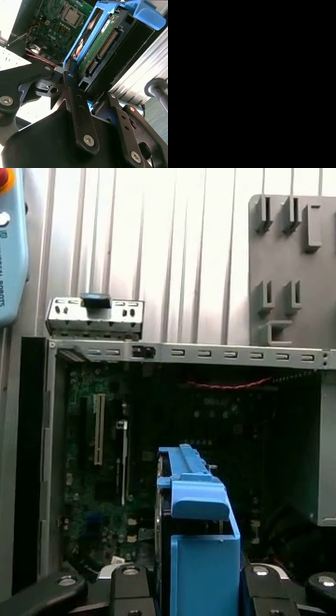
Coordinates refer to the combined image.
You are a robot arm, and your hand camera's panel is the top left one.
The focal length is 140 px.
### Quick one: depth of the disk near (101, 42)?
Close to 12.2 cm.

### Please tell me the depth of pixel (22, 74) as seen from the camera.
8.9 cm, roughly.

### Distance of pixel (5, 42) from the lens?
It's about 28.8 cm away.

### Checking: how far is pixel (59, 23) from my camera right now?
Close to 39.7 cm.

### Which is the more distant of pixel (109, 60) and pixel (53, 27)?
Pixel (53, 27) is deeper.

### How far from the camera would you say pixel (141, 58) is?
I'd estimate 48.6 cm.

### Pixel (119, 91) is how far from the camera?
55.5 cm, roughly.

